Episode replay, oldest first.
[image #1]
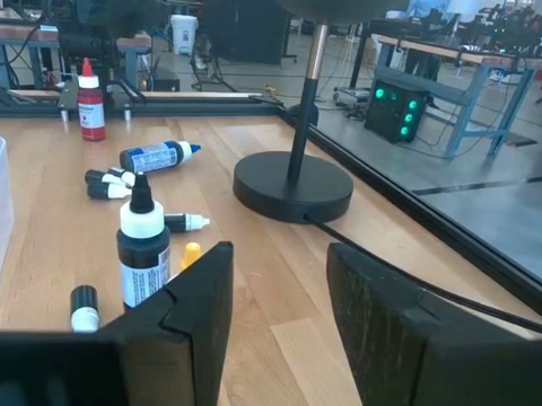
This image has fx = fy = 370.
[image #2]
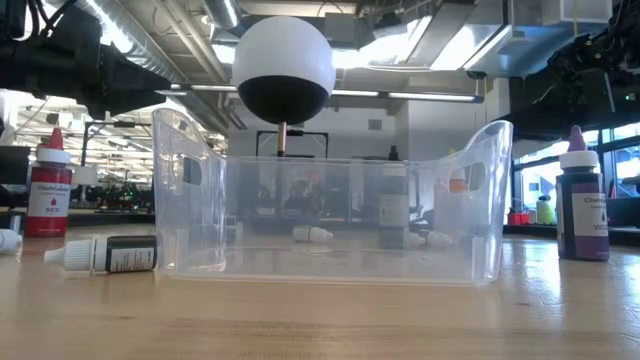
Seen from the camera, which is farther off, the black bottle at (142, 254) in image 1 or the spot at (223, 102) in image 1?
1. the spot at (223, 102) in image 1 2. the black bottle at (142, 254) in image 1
1
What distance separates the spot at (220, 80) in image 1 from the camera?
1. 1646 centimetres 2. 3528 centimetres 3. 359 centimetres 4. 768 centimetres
3
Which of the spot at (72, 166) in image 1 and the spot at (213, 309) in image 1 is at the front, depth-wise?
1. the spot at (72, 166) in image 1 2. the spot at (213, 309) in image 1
2
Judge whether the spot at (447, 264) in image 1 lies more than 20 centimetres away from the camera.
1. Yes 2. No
1
